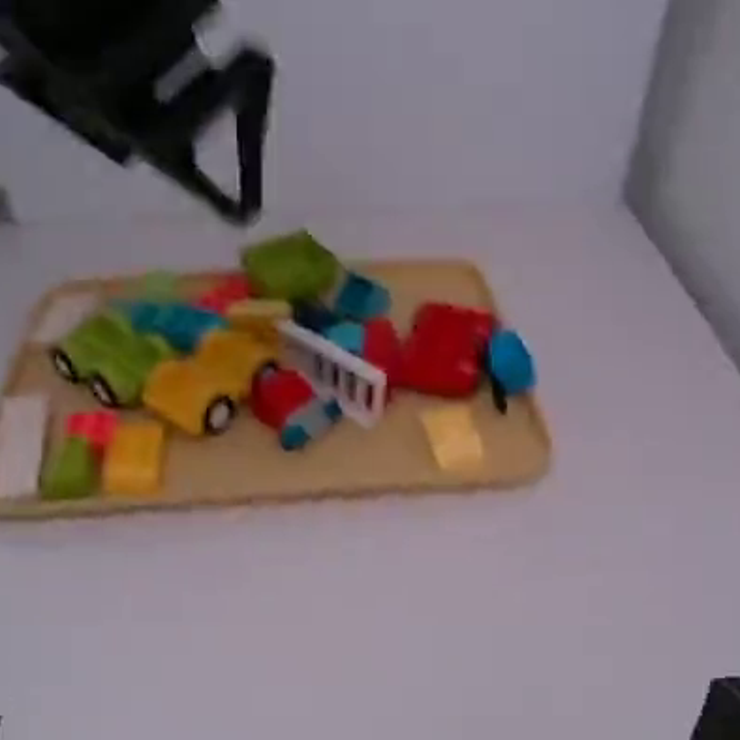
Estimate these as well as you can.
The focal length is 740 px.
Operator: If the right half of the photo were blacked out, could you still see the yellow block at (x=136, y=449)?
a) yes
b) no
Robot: a) yes
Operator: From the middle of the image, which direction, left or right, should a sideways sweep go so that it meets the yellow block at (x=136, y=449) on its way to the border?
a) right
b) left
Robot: b) left
